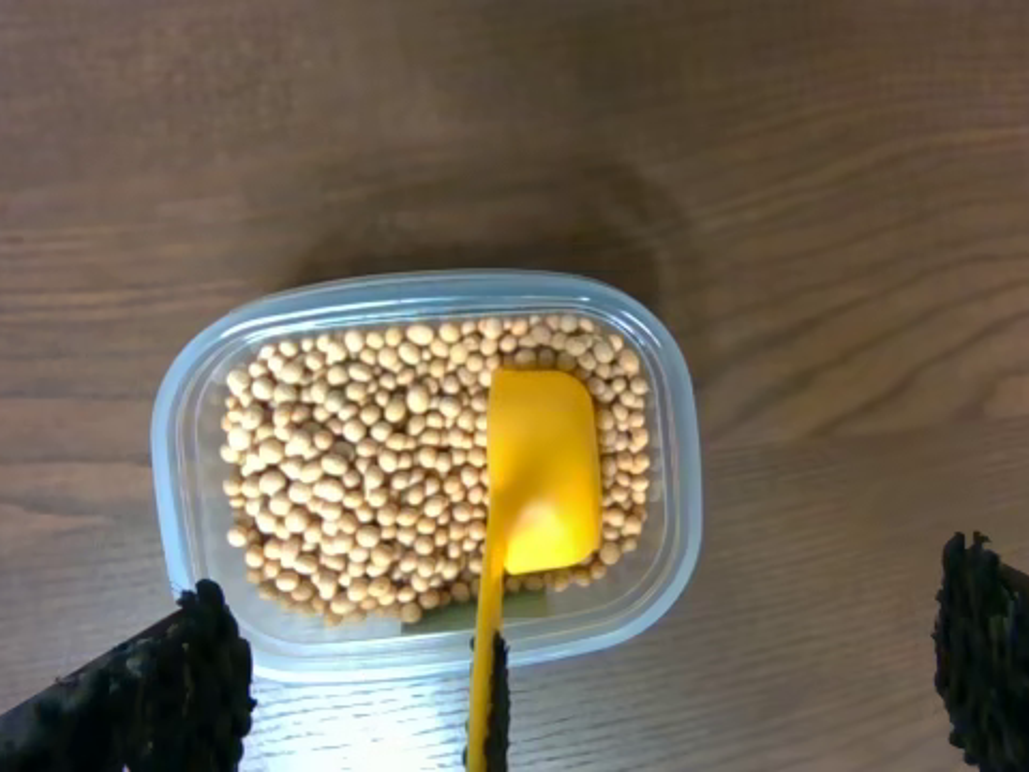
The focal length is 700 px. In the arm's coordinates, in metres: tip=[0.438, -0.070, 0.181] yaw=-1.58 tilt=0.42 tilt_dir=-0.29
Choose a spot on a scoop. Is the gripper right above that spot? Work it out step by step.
Scoop: pixel (541, 472)
Spot straight below the gripper: (519, 491)
Error right in the image: about 0.006 m
Error up in the image: about 0.005 m
Image right, in the arm's axes = (cos(yaw), sin(yaw)) = (cos(-1.58), sin(-1.58)) = (-0.009, -1.000)
Image up, in the arm's axes = (-sin(yaw), cos(yaw)) = (1.000, -0.009)
Move = error right * image right + error up * image up = 0.006 * (-0.009, -1.000) + 0.005 * (1.000, -0.009) = (0.005, -0.006) m
Goal = tip + move = (0.438, -0.070) + (0.005, -0.006) = (0.443, -0.076) m
Distance to move = sqrt(0.005^2 + (-0.006)^2) = 0.008 m
Lined up (within 0.02 m)? 0.008 < 0.02, so yes
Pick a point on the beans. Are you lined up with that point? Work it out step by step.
Beans: pixel (361, 472)
Spot straight below the gripper: (519, 491)
Error right in the image: about -0.049 m
Error up in the image: about 0.004 m
Image right, in the arm's axes = (cos(yaw), sin(yaw)) = (cos(-1.58), sin(-1.58)) = (-0.009, -1.000)
Image up, in the arm's axes = (-sin(yaw), cos(yaw)) = (1.000, -0.009)
Move = error right * image right + error up * image up = -0.049 * (-0.009, -1.000) + 0.004 * (1.000, -0.009) = (0.004, 0.049) m
Goal = tip + move = (0.438, -0.070) + (0.004, 0.049) = (0.442, -0.021) m
Distance to move = sqrt(0.004^2 + 0.049^2) = 0.049 m
Lined up (within 0.02 m)? 0.049 >= 0.02, so no
